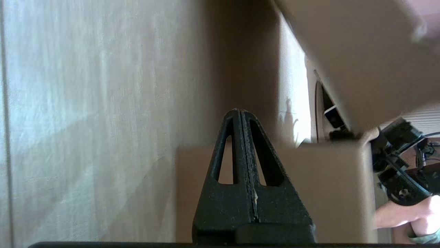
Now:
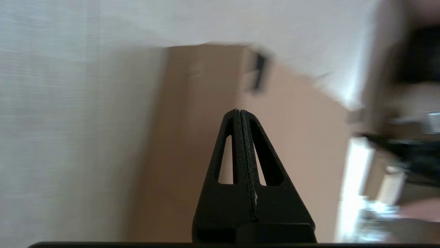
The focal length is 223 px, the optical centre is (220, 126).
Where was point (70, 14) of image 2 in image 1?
out of view
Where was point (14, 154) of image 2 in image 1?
out of view
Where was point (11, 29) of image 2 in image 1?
out of view
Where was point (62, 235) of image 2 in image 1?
out of view
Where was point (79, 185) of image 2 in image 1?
out of view
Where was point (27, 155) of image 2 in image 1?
out of view
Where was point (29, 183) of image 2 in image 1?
out of view
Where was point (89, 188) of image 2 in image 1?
out of view
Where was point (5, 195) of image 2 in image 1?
out of view
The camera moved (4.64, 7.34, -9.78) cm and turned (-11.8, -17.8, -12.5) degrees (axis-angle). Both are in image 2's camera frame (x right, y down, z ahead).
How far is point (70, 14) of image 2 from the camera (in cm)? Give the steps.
Match in image 1: out of view, so can't triangulate
Depth ~ 16.7 cm
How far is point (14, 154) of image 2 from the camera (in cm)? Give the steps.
Match in image 1: out of view, so can't triangulate
Depth ~ 16.2 cm
